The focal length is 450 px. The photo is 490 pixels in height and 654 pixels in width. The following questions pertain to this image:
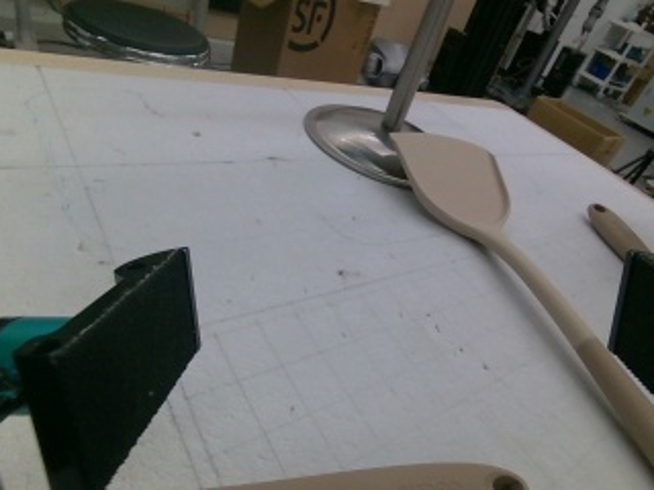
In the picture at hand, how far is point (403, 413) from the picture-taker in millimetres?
186

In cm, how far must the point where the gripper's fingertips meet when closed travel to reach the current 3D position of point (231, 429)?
9.2

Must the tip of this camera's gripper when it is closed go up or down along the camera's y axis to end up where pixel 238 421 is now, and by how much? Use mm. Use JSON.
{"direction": "down", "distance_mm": 57}

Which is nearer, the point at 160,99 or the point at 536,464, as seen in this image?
the point at 536,464

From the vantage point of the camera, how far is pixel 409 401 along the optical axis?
0.627 ft

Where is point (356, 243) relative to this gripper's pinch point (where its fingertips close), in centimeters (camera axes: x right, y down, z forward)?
(0.0, -0.8, 15.8)

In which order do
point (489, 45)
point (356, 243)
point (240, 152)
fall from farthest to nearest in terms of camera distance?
point (489, 45) > point (240, 152) > point (356, 243)

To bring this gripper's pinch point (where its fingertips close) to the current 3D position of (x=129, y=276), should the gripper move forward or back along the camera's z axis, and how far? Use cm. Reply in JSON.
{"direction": "back", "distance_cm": 3.6}

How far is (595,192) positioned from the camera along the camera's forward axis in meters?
0.484

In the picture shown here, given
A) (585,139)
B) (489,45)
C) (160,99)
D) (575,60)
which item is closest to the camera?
(160,99)

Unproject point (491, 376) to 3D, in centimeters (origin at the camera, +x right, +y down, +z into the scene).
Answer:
(8.2, 6.6, 21.5)

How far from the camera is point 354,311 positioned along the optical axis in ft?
0.739

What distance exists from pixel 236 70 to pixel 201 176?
1762mm

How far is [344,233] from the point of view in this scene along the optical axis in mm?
276

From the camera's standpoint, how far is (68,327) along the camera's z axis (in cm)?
6.2

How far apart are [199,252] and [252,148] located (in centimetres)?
12.4

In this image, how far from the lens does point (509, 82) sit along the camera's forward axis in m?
3.347

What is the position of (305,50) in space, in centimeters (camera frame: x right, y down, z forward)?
(-8.0, -75.2, 171.5)

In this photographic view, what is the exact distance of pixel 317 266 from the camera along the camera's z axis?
244 mm

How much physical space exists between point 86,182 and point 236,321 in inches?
4.67

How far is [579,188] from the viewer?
478 mm

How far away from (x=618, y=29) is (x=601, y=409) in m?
4.358

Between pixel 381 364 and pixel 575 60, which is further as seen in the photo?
pixel 575 60

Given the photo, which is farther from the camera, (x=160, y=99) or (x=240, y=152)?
(x=160, y=99)

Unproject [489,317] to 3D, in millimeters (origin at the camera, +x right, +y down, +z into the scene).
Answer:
(95, 42, 252)

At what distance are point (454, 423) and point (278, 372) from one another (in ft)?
0.260
